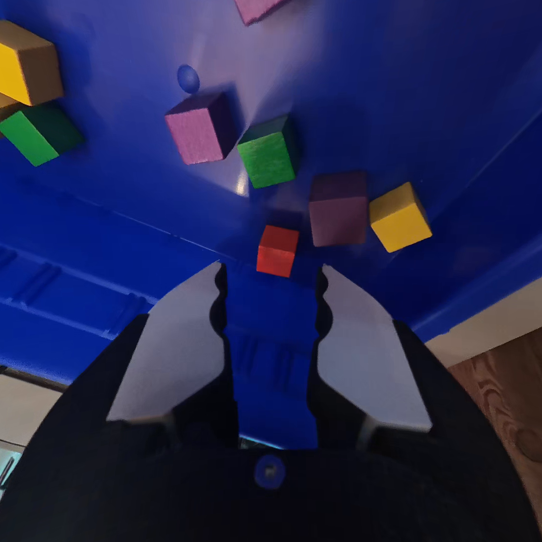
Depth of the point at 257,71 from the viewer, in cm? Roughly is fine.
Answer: Looks like 11 centimeters.
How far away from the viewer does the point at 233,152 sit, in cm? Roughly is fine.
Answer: 14 centimeters or so.
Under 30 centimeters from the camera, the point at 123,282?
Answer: Yes
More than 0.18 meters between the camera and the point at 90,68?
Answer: No
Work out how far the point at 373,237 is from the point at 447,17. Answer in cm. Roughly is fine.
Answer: It's about 9 centimeters.
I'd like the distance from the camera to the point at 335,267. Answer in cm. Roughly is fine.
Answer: Around 17 centimeters.
